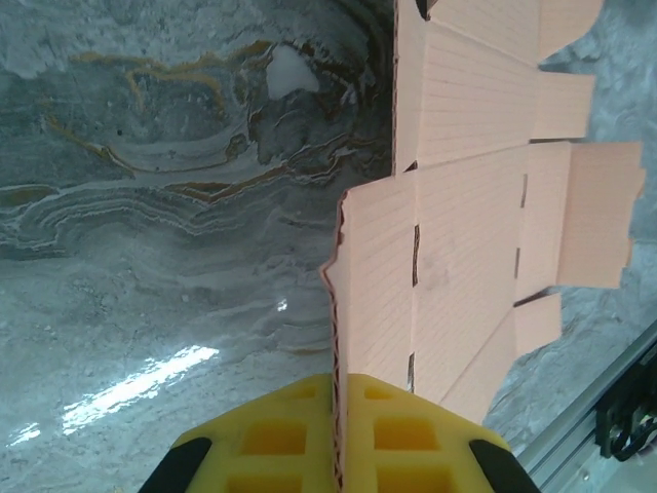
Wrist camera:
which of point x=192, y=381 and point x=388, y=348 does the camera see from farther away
point x=192, y=381
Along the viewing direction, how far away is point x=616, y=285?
0.262 m
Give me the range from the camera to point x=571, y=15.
0.209 m
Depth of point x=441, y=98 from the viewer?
0.145 m
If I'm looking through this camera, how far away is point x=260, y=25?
0.139 m
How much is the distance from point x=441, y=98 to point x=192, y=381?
0.139 m
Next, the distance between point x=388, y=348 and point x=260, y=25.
0.117 m
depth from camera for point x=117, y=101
0.120 m
